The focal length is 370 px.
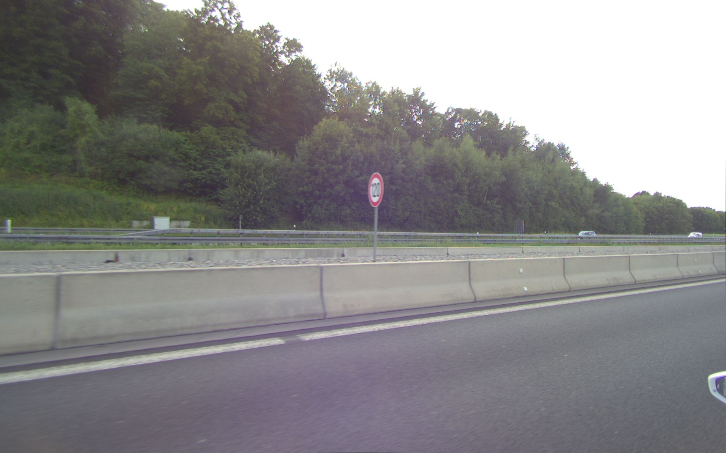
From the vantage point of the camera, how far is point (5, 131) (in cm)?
3602

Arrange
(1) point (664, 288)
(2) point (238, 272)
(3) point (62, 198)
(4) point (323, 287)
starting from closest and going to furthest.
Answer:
(2) point (238, 272)
(4) point (323, 287)
(1) point (664, 288)
(3) point (62, 198)

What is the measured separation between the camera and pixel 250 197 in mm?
37010

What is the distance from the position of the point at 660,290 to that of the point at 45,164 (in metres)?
46.0

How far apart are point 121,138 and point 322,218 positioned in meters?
21.5

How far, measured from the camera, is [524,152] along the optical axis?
6983 cm

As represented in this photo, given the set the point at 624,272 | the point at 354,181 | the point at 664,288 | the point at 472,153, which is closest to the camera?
the point at 664,288

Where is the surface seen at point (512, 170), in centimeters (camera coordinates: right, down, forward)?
(2276, -877, 5784)

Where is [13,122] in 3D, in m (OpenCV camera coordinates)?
(-32.72, -9.52, 34.61)

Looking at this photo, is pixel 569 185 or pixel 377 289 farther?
pixel 569 185

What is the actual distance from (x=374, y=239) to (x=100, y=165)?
3056cm

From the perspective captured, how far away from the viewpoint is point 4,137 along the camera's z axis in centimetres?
3449

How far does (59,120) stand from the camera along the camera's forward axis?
38.3 m

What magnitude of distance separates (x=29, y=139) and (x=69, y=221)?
41.5 feet

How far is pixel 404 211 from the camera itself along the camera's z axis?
4745 centimetres

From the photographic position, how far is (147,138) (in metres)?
37.7

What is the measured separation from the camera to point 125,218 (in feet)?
105

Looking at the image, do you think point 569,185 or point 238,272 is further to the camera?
point 569,185

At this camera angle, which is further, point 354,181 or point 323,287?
point 354,181

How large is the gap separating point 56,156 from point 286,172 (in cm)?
2152

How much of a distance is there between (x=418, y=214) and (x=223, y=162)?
83.6 ft

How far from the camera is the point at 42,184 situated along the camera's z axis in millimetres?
33552

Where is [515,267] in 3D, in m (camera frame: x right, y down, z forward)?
(3.56, 0.86, 8.82)
